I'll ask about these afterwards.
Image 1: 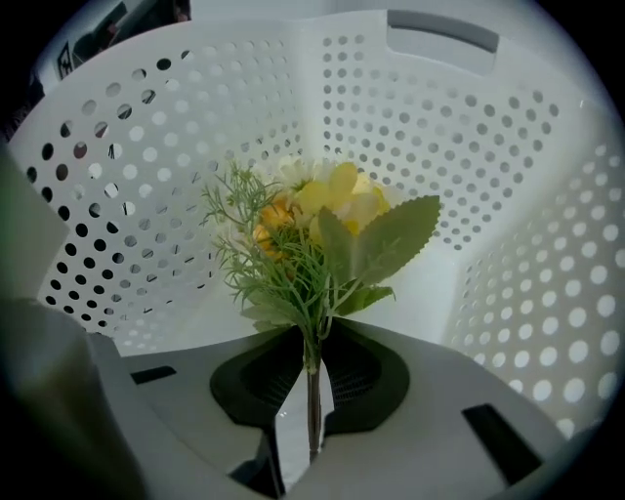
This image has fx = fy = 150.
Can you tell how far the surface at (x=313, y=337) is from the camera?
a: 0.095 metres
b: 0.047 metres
a: 0.095 metres
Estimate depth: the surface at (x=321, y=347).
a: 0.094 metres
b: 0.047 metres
a: 0.094 metres
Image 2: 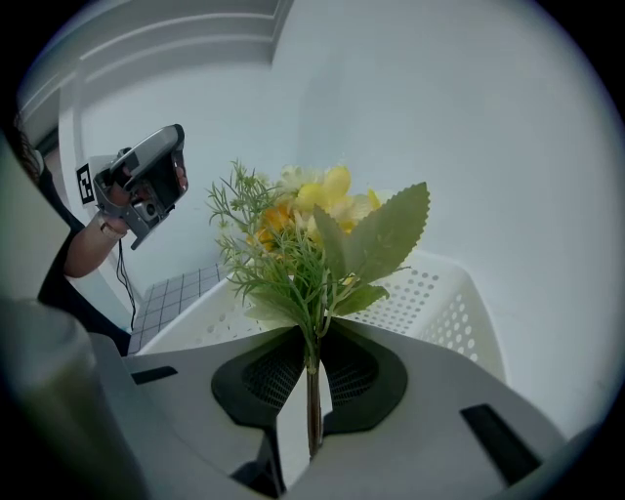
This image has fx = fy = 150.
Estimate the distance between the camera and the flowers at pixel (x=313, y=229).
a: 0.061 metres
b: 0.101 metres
b: 0.101 metres
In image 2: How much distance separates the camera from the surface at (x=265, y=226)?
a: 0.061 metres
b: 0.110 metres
b: 0.110 metres
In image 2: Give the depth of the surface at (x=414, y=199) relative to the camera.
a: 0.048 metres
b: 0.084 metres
b: 0.084 metres
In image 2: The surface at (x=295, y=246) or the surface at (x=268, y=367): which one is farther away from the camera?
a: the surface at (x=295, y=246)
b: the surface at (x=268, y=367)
a: the surface at (x=295, y=246)
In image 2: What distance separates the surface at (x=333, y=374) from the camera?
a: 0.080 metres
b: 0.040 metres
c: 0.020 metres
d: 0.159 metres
a: 0.080 metres
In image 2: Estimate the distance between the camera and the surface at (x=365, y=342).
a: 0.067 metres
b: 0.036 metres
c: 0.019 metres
a: 0.067 metres
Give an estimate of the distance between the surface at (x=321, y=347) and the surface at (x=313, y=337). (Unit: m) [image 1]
0.010 metres
